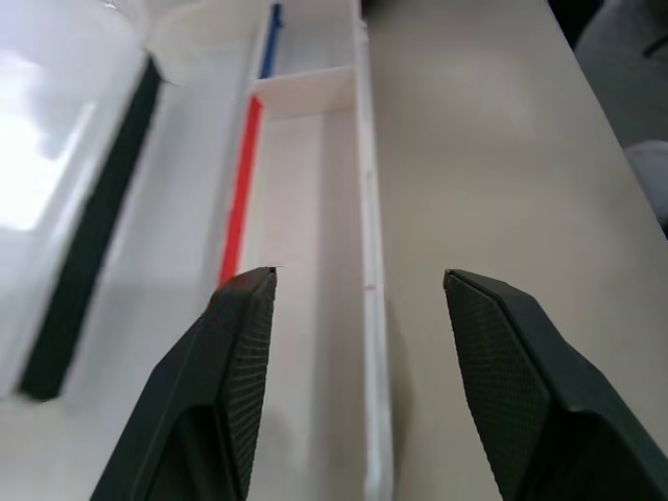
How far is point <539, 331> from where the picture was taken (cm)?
about 6.6 cm

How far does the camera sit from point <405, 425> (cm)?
about 9.9 cm

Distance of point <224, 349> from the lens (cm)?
about 6.5 cm

